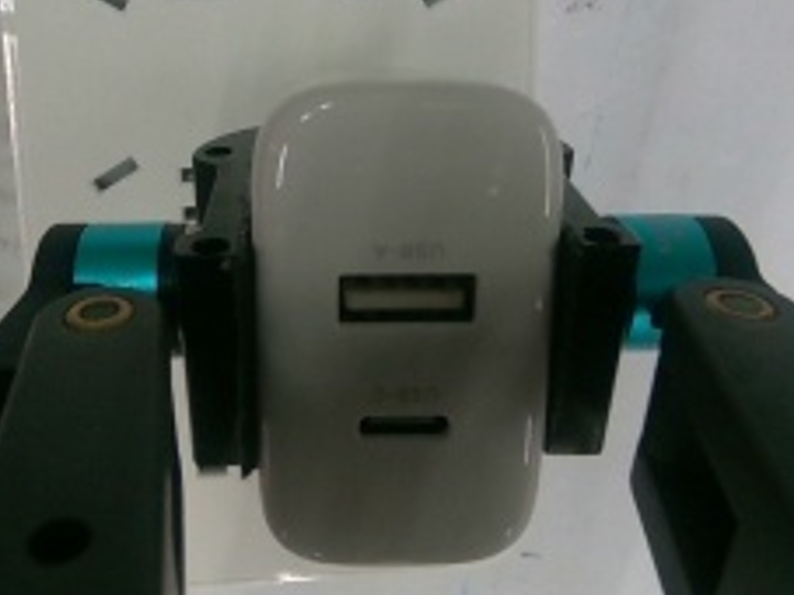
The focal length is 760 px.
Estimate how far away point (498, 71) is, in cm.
12.6
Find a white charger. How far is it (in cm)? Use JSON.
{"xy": [403, 169], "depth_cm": 7.5}
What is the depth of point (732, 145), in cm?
16.4
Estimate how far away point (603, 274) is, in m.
0.076
